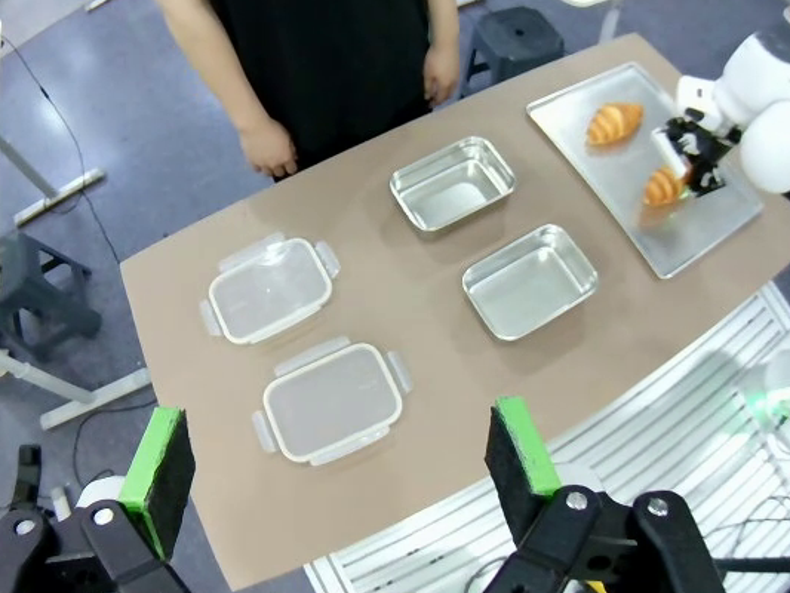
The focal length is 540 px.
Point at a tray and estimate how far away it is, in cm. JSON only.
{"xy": [540, 275], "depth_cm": 80.3}
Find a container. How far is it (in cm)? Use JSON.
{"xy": [464, 178], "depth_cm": 90.1}
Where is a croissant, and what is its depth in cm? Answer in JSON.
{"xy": [615, 122], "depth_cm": 85.4}
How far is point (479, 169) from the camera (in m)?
0.90
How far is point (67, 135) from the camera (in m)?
2.38
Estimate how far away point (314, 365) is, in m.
0.79
